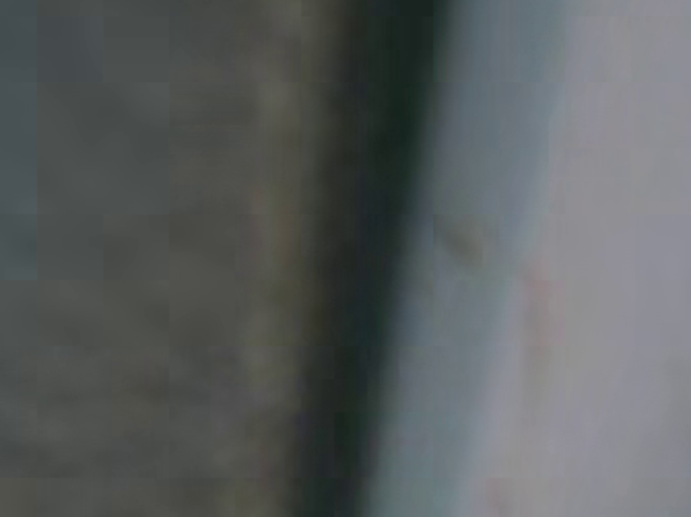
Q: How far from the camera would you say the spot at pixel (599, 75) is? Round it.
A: approximately 2 in
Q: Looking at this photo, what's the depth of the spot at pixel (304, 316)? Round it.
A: approximately 2 in
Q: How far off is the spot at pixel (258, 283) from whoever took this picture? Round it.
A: approximately 2 in
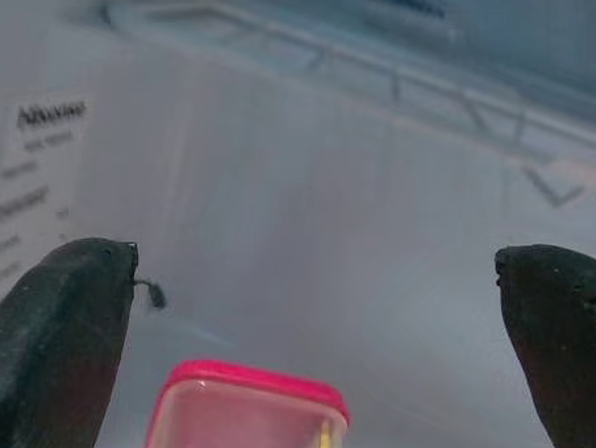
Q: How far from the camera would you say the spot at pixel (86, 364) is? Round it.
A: approximately 3 in
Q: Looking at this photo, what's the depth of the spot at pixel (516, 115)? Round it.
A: approximately 10 in
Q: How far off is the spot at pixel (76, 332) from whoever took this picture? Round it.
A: approximately 3 in
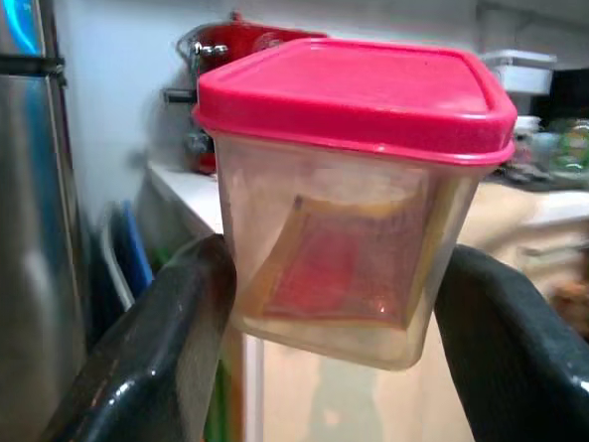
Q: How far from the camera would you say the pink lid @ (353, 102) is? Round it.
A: approximately 3 in
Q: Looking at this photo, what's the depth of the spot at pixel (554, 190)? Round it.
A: approximately 32 in
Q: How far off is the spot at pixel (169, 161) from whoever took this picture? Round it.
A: approximately 37 in
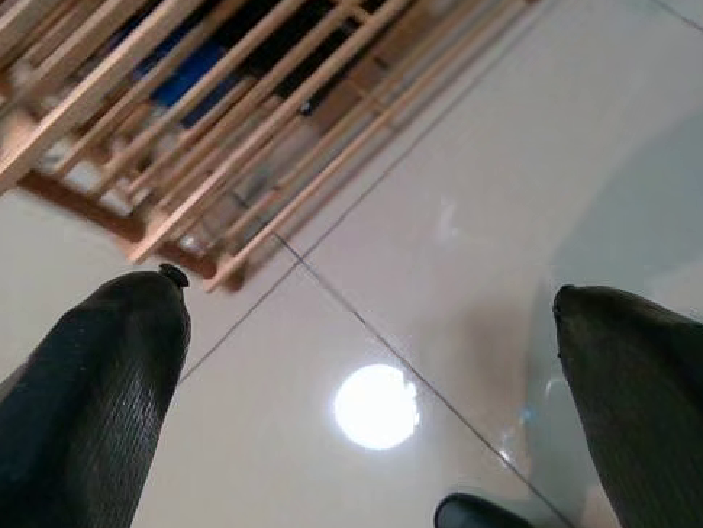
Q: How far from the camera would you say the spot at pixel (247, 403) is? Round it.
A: approximately 29 in
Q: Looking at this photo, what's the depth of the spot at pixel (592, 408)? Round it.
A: approximately 4 in
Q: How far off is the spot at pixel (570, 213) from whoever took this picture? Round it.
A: approximately 29 in
